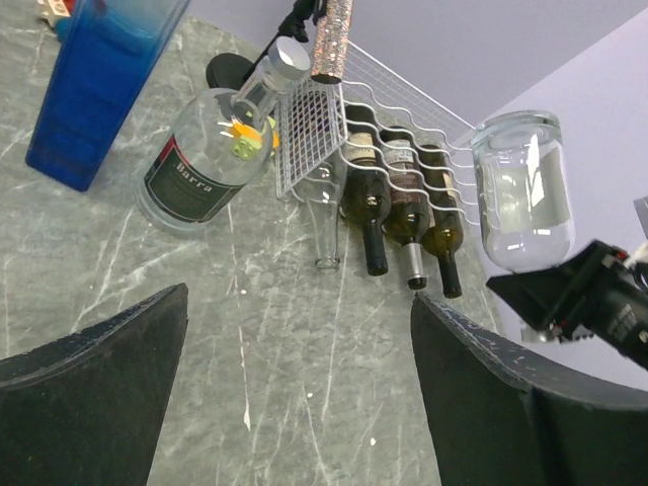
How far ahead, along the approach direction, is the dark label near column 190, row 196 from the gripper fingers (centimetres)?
about 22.4 cm
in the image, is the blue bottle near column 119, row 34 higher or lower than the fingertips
higher
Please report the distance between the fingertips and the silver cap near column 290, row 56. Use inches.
about 9.9 in
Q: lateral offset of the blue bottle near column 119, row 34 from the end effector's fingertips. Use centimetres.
left 13.2 cm
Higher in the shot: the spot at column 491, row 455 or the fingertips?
the fingertips
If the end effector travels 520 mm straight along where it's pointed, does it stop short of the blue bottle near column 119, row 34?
nope
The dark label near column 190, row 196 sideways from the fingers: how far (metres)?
left 0.119 m
